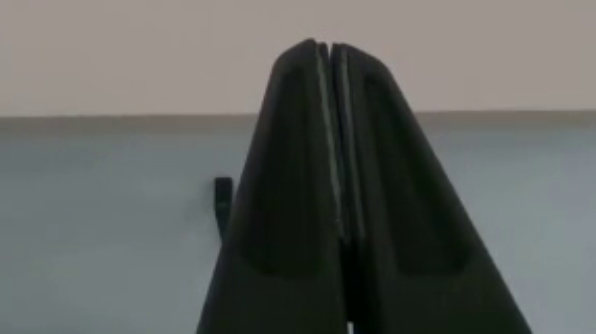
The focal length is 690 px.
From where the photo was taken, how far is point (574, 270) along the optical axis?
1.756 ft

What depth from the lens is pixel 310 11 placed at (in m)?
0.369

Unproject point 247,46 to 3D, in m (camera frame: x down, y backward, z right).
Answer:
(-0.063, -0.356, -0.027)

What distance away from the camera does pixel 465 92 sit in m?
0.345

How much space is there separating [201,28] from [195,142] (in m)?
0.063

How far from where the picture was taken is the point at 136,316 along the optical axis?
2.201 feet

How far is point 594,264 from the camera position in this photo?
52.7 centimetres

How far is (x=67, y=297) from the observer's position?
616 mm

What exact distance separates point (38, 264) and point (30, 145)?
0.660ft

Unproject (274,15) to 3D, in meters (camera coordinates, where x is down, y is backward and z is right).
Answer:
(-0.083, -0.367, -0.013)

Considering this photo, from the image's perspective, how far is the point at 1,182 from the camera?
0.408 meters

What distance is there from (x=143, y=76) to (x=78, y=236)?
7.61 inches

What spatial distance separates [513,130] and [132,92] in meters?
0.197

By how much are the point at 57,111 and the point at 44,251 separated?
0.699ft

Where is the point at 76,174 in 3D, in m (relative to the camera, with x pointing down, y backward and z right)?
(0.004, -0.407, -0.133)

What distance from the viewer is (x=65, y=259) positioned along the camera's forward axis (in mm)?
537

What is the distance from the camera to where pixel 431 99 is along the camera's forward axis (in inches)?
13.46
